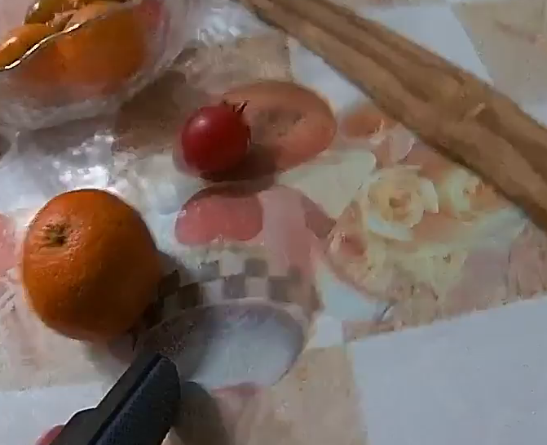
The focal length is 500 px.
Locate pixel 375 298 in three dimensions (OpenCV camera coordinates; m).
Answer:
(0.025, 0.019, 0.122)

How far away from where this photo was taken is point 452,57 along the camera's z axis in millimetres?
163

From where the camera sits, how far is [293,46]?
0.178m

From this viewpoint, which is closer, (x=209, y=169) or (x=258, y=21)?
(x=209, y=169)

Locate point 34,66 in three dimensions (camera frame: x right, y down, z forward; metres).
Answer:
(-0.073, -0.044, 0.133)

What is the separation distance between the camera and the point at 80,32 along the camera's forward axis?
132mm

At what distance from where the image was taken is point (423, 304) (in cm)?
11.9

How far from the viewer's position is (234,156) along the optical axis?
0.145 metres

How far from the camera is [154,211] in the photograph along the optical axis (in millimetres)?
150

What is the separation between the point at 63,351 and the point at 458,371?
4.18 inches

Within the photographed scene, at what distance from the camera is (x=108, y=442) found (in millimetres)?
85

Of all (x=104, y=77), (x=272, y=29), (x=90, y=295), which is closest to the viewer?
(x=90, y=295)

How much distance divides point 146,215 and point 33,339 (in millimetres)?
52

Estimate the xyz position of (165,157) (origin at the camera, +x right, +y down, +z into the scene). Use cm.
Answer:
(-3.6, -2.0, 16.1)

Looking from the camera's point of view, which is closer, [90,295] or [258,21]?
[90,295]

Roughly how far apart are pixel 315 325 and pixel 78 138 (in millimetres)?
113

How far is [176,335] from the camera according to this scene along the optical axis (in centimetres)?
12.8

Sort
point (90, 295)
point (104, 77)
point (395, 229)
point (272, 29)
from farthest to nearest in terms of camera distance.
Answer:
point (272, 29) > point (104, 77) > point (395, 229) > point (90, 295)

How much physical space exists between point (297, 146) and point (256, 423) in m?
0.082

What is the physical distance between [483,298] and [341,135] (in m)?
0.066

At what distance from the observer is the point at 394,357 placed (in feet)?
0.373

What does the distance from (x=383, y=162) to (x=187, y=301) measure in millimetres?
68

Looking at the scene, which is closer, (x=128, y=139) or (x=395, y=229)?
(x=395, y=229)
